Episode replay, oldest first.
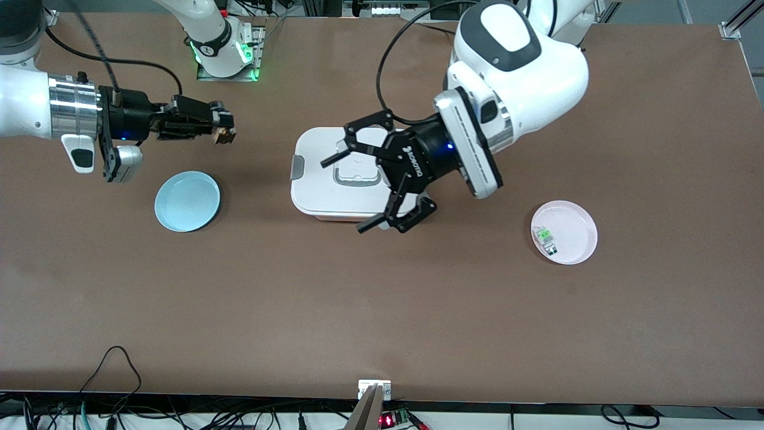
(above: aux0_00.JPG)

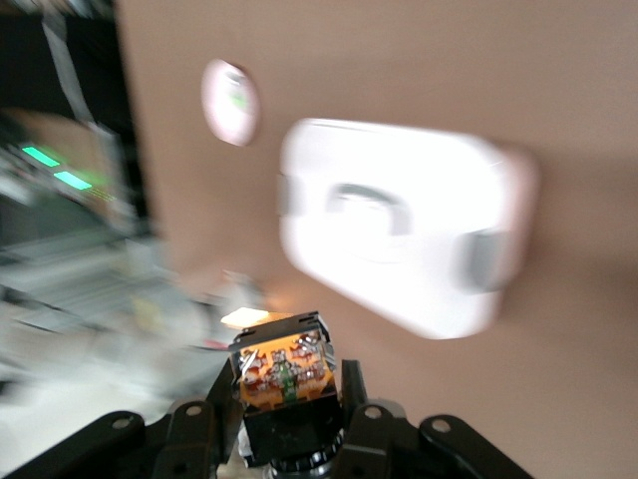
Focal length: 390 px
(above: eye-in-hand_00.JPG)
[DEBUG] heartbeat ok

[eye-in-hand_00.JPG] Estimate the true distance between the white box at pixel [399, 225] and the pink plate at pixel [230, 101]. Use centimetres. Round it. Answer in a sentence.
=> Between the white box at pixel [399, 225] and the pink plate at pixel [230, 101], the distance is 66 centimetres.
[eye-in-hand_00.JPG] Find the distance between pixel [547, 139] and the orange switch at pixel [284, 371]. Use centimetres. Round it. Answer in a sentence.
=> The distance separating pixel [547, 139] and the orange switch at pixel [284, 371] is roughly 46 centimetres.
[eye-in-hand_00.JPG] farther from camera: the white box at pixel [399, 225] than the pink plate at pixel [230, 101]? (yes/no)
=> no
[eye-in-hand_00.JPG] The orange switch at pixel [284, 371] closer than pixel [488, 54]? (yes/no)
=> yes
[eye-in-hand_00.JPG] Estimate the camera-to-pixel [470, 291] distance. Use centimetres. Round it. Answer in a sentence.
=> The depth of pixel [470, 291] is 40 centimetres.
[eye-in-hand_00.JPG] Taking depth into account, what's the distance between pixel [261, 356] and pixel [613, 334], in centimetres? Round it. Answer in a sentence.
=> A string stretched from pixel [261, 356] to pixel [613, 334] would measure 50 centimetres.
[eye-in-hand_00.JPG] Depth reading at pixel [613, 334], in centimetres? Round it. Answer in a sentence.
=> The estimated depth of pixel [613, 334] from the camera is 46 centimetres.
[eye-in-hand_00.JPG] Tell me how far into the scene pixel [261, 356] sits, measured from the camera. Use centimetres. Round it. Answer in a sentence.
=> The camera sees pixel [261, 356] at a depth of 14 centimetres.
